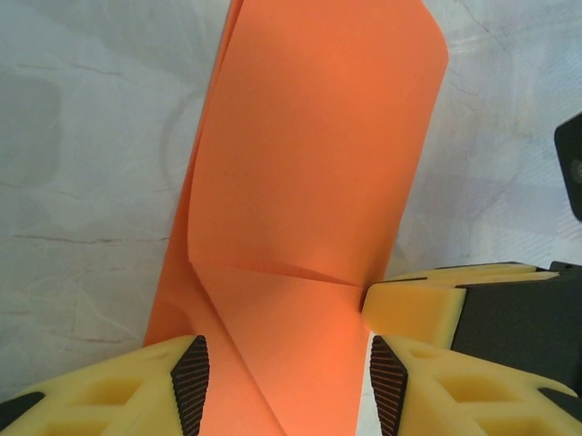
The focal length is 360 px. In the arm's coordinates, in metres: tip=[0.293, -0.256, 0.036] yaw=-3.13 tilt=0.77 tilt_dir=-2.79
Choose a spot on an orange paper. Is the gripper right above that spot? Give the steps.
Orange paper: at (324, 88)
Where the gripper would land: (246, 327)
Gap right in the picture ≈ 0.030 m
Gap up in the picture ≈ 0.070 m
Picture right, in the arm's axes = (cos(yaw), sin(yaw)) = (cos(-3.13), sin(-3.13)) = (-1.000, -0.012)
Picture up, in the arm's axes = (-sin(yaw), cos(yaw)) = (0.012, -1.000)
Move = gap right · picture right + gap up · picture up = 0.030 · (-1.000, -0.012) + 0.070 · (0.012, -1.000) = (-0.029, -0.070) m
Target = tip + move = (0.293, -0.256) + (-0.029, -0.070) = (0.264, -0.326) m
Length of the move = √((-0.029)² + (-0.070)²) = 0.076 m
Lined up (within 0.02 m)? 0.076 ≥ 0.02, so no
